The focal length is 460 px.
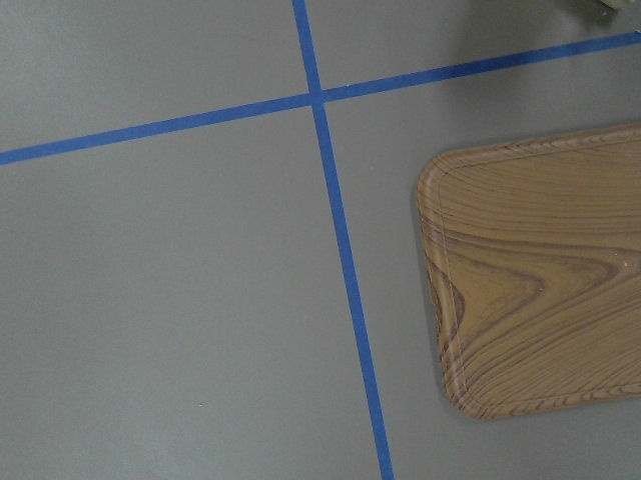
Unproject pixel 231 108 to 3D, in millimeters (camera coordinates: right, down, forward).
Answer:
(-72, -108, 376)

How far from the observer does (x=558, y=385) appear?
1.207 ft

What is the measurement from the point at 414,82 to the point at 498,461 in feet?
1.05

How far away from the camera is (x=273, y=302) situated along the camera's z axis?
1.255 ft

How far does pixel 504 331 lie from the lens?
367mm

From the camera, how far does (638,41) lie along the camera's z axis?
37.2cm

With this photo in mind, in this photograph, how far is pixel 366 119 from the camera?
0.38 metres

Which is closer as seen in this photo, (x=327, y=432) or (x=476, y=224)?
(x=476, y=224)

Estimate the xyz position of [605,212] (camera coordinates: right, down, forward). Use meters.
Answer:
(0.223, -0.023, 0.363)

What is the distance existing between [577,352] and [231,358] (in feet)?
0.91

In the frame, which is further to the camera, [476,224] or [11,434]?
[11,434]

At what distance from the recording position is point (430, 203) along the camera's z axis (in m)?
0.36

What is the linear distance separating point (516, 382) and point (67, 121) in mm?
417

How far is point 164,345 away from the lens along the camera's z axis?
1.262ft

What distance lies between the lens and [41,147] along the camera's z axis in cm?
37.8

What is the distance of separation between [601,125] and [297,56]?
0.25m

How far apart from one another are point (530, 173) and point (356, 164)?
13.6 cm

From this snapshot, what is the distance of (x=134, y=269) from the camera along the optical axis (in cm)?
38.2

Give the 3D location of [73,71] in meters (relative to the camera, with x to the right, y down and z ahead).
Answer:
(-0.200, -0.138, 0.375)

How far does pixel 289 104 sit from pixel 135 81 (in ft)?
0.41
